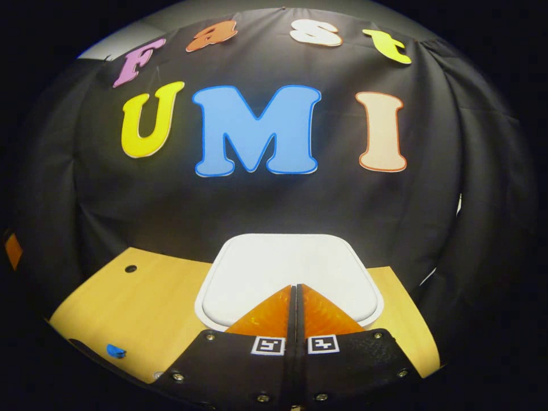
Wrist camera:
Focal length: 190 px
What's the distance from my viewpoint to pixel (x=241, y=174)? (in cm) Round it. 49 centimetres
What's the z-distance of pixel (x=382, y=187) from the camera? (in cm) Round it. 48 centimetres
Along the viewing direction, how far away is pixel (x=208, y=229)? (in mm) 557 millimetres
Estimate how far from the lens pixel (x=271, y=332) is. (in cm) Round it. 8 centimetres
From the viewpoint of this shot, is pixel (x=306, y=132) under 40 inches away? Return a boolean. True
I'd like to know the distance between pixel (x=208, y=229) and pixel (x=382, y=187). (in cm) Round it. 56 centimetres
